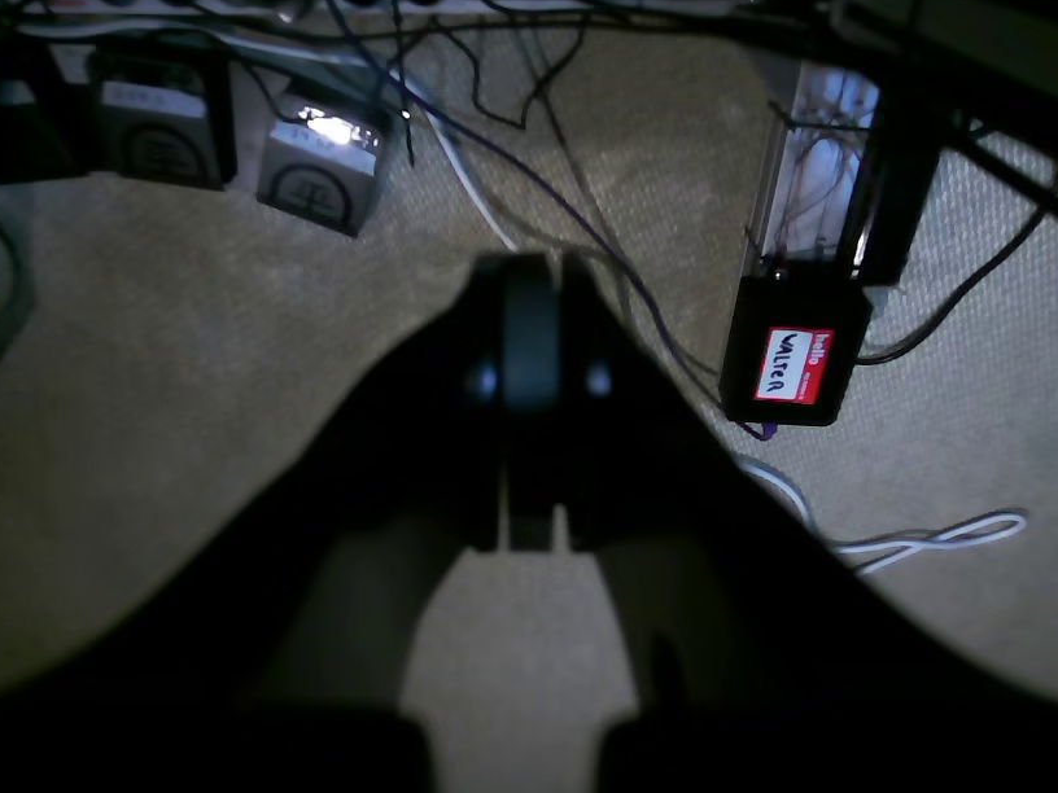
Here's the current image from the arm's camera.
### If I'm looking through this camera, how far away is the labelled black box, in mm?
602mm

### the labelled black box broader than 49mm
Return a boolean.
true

